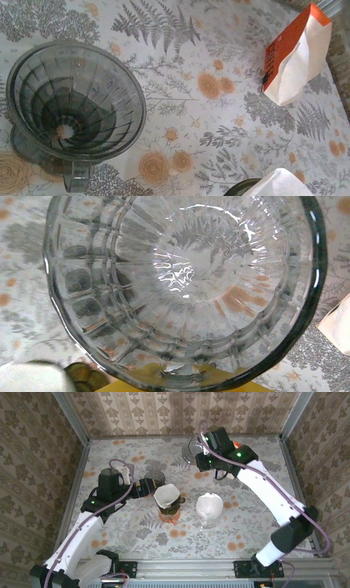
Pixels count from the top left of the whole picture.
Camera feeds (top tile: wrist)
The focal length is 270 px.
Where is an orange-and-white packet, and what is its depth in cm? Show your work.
Position in the image: (295, 63)
Edges: (263, 91), (330, 19)
Size in the image = √((330 - 263)² + (91 - 19)²) = 98 px
Actual size ≈ 17.4 cm
Distance = focal length · actual size / size in the image = 270 · 17.4 / 98 = 47.9 cm
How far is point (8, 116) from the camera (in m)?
0.251
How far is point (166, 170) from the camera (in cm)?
33.7
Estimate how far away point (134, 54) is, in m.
0.364
